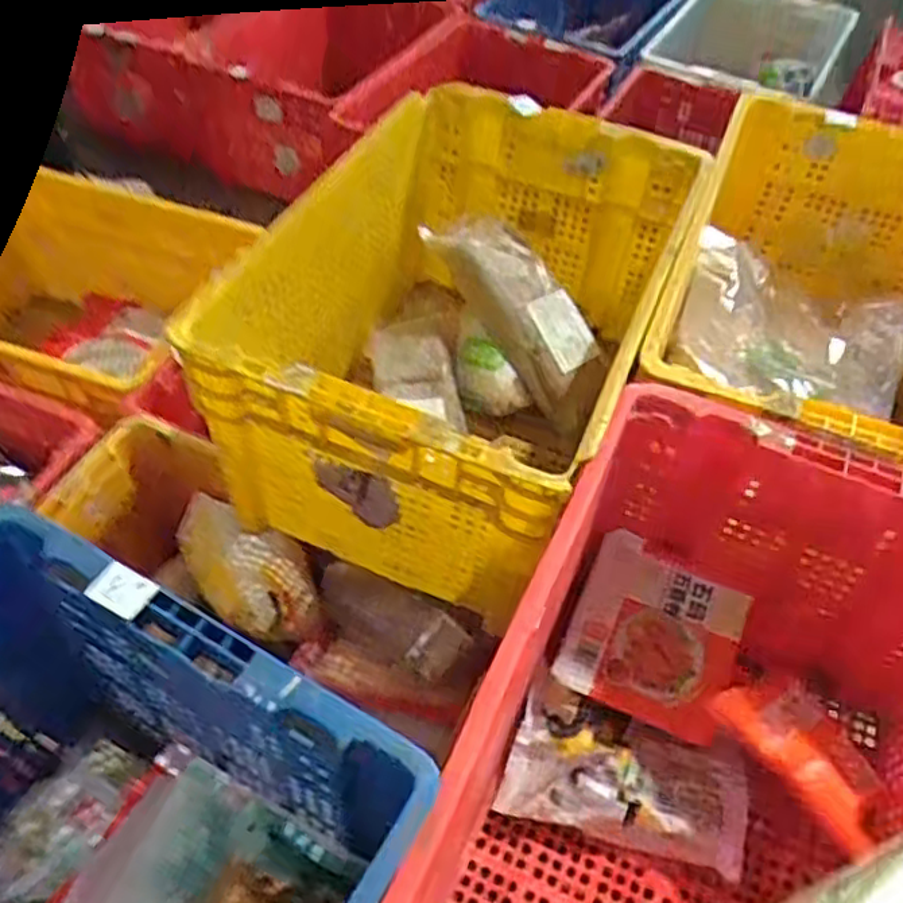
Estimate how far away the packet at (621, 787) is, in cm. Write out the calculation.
Edges: (514, 737), (748, 813)
True span ≈ 23.5 cm
Span in pixels = √((748 - 514)² + (813 - 737)²) = 246 px
Focal length ≈ 810 px
Distance from the camera = focal length · true span / span in pixels = 810 · 23.5 / 246 = 77.4 cm
